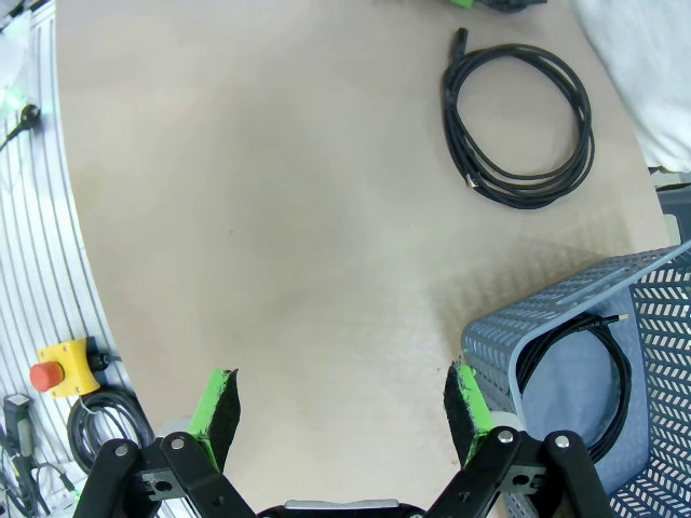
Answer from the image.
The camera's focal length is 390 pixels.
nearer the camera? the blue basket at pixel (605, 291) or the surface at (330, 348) blue basket at pixel (605, 291)
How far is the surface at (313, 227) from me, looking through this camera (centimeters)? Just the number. 33.3
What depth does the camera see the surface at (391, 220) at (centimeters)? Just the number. 33.5
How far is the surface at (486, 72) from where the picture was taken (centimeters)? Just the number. 33.8
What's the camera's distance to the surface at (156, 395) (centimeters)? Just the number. 32.9
